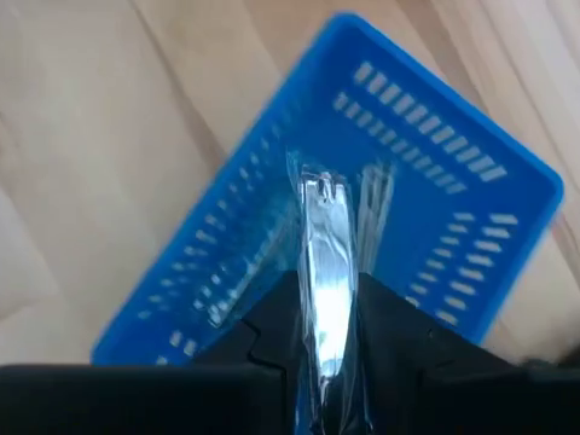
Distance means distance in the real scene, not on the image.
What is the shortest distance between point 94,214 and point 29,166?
0.119 ft

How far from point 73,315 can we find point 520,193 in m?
0.203

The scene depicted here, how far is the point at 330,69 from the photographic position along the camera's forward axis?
0.161 meters

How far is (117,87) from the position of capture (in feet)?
0.612

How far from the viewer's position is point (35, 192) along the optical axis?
18.0cm

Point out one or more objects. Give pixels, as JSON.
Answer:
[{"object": "blue mesh basket", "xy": [433, 181]}]

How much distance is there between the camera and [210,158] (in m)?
0.190

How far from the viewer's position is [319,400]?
83mm

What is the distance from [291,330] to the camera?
0.235 ft

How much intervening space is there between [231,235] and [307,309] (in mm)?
90

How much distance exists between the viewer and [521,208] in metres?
0.159

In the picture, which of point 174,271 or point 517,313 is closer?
point 174,271

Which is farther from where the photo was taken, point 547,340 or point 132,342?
point 547,340

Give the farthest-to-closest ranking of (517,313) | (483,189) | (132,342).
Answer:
(517,313) → (483,189) → (132,342)

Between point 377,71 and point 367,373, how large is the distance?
0.121m

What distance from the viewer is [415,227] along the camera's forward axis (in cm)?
19.6

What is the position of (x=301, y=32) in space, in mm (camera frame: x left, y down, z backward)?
(-6, -94, -199)

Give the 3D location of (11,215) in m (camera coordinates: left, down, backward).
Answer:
(0.126, -0.001, -0.178)
